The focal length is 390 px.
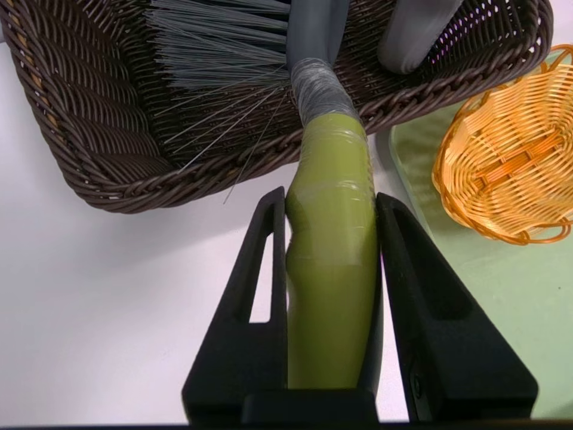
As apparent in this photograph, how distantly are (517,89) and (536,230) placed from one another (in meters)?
0.111

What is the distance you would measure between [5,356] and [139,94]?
0.704 ft

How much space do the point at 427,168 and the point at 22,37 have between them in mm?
279

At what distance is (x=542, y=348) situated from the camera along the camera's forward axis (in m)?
0.285

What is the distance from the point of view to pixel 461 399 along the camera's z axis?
61mm

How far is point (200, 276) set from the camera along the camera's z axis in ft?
0.960

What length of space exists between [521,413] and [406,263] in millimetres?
39

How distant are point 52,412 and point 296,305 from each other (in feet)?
0.868

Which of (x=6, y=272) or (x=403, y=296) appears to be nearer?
(x=403, y=296)

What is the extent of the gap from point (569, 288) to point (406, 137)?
17.7cm

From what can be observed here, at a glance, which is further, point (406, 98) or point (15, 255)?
point (15, 255)

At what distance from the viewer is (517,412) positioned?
6.2 cm

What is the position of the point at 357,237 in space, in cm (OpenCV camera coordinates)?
(2.0, 0.6, 10.9)

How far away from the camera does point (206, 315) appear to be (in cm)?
28.8

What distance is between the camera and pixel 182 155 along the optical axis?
0.984ft

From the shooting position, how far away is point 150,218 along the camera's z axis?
299 mm

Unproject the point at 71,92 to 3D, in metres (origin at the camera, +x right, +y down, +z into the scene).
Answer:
(-0.122, -0.069, 0.222)

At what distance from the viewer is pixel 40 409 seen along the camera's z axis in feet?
0.904

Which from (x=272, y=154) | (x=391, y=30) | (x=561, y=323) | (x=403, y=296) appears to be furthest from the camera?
(x=561, y=323)

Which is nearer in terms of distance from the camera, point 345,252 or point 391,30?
point 345,252

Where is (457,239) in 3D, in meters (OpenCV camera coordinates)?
(0.135, 0.019, 0.298)

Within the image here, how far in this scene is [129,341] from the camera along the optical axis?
284 mm

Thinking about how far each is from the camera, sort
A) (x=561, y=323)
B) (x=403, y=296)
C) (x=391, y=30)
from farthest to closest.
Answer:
(x=561, y=323), (x=391, y=30), (x=403, y=296)
